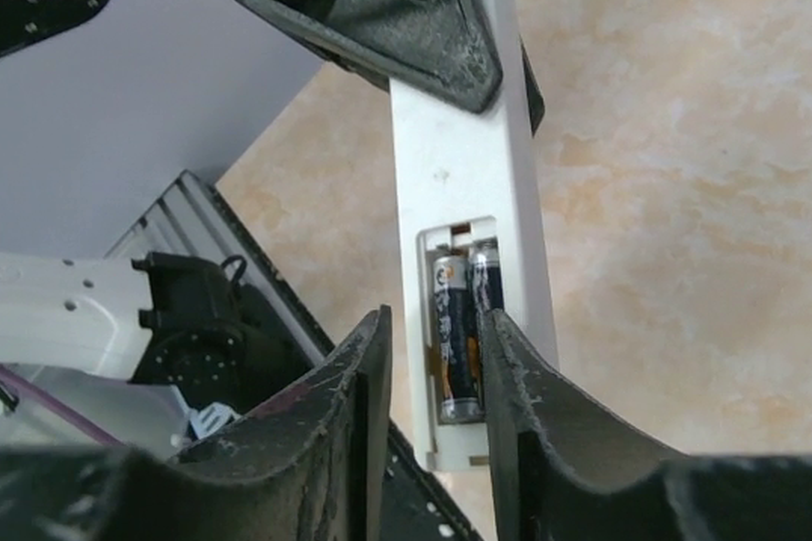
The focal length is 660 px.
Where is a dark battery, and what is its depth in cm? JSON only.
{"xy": [452, 296], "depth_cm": 16.4}
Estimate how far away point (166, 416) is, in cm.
57.7
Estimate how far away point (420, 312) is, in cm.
16.7
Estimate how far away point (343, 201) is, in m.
0.602
